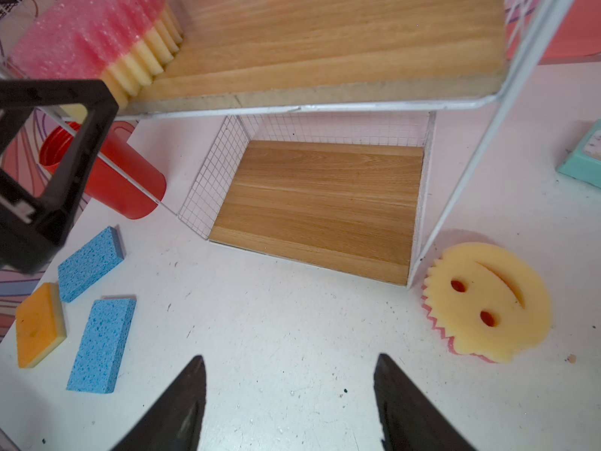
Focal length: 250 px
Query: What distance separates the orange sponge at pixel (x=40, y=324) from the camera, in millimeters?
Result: I'd estimate 397 mm.
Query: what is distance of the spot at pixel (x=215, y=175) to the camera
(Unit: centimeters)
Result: It's about 46.4 cm away.
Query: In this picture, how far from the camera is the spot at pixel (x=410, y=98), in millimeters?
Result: About 103 mm from the camera.
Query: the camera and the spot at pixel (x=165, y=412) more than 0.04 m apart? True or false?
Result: True.
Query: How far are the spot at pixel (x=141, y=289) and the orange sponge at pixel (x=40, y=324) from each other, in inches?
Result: About 7.2 in, straight-line.
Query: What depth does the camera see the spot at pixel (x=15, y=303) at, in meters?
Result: Its depth is about 0.483 m.
